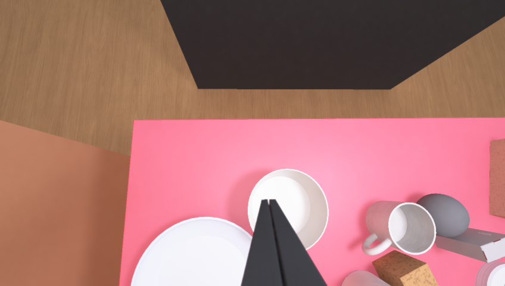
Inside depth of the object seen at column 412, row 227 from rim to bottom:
5.1 cm
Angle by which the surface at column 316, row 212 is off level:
79 degrees
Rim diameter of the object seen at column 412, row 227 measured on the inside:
6.8 cm
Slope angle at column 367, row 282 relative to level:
90 degrees
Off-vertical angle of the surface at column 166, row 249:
62 degrees
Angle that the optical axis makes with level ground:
78 degrees
